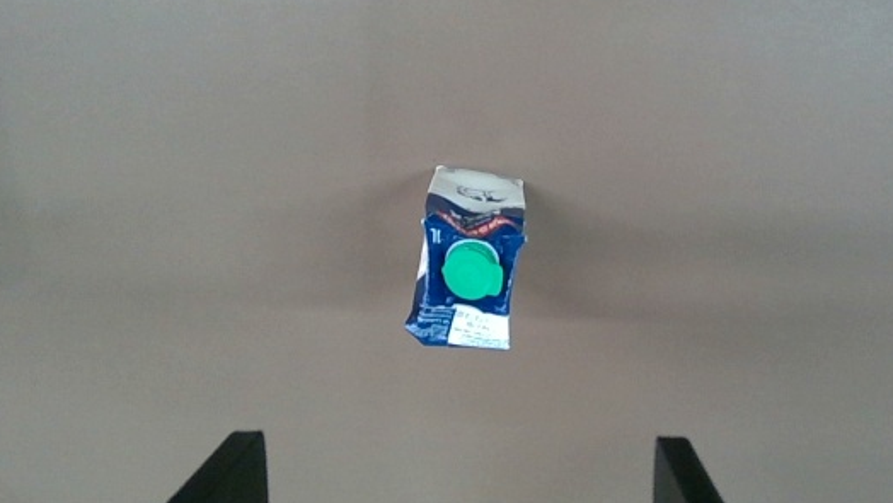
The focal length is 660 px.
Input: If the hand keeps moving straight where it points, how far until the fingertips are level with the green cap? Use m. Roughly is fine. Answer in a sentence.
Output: The green cap lies ahead of the gripper tips, along the gripper axis, by 0.22 m.
